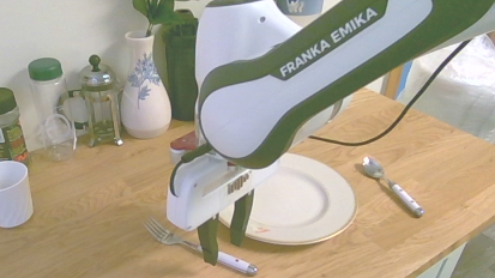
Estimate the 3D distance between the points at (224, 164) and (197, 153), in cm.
4.3
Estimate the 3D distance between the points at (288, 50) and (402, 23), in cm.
8.1
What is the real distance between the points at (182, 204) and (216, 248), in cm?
12.6
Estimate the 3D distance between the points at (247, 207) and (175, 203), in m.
0.149
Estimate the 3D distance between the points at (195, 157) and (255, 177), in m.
0.125
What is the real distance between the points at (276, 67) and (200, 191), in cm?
21.3
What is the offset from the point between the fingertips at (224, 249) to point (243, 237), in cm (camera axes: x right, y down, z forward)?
2.8, -1.7, 0.6
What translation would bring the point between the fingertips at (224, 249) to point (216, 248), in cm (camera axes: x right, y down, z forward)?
-1.5, -0.7, -4.1
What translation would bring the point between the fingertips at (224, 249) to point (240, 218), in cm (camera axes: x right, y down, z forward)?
2.2, -4.6, -0.7
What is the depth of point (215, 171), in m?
0.556
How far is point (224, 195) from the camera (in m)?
0.592
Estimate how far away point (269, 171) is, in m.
0.653
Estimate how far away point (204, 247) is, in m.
0.645
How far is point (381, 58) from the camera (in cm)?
32.3
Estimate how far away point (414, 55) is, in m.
0.320
